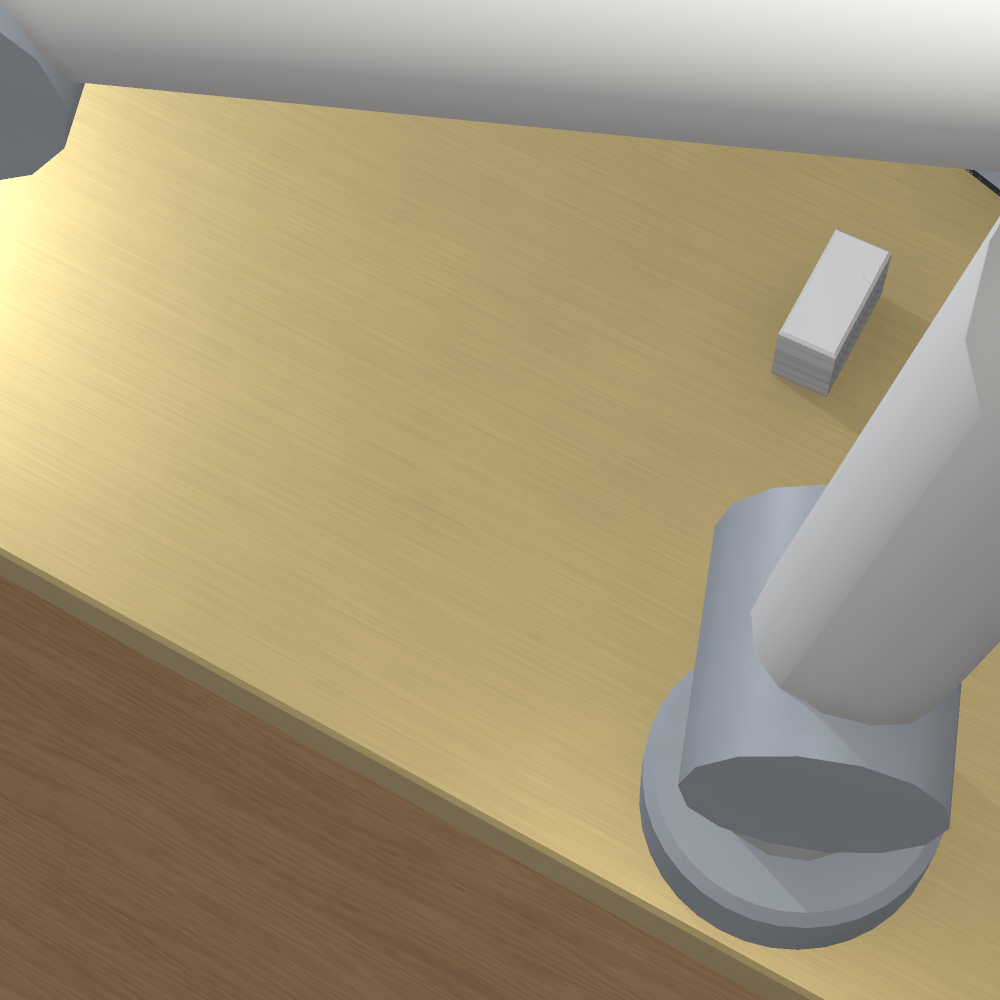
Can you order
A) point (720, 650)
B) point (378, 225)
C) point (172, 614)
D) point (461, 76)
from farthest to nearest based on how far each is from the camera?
point (378, 225) > point (172, 614) > point (720, 650) > point (461, 76)

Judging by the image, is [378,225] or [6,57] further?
[378,225]

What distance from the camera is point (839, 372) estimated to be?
862 millimetres

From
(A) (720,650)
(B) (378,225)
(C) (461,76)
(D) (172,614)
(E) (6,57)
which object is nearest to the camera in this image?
(C) (461,76)

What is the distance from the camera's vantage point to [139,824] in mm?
1555

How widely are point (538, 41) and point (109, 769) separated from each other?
1205 mm

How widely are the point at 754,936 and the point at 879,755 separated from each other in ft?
0.50

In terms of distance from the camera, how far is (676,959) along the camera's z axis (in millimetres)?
1505

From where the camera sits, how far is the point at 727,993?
149.4 cm

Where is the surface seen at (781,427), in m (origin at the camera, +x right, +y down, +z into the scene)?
(0.109, -0.028, 0.853)

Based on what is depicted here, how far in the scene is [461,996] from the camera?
1.50 m

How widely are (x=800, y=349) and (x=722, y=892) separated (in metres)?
0.22

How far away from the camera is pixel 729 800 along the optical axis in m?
0.66

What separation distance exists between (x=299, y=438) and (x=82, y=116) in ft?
0.60

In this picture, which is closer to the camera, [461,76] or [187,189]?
[461,76]

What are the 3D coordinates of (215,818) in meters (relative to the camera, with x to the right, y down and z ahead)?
(-0.200, 0.224, 1.556)

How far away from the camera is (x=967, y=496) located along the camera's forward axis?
0.50m

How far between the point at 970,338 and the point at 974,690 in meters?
0.35

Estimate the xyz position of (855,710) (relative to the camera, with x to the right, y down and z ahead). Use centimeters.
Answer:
(9.9, 5.9, 61.7)

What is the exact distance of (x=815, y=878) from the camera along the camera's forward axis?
737 mm

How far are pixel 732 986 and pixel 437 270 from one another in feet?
2.50

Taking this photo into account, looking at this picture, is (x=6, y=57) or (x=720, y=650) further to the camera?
(x=720, y=650)

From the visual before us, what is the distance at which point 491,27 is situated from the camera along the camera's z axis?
1.453ft
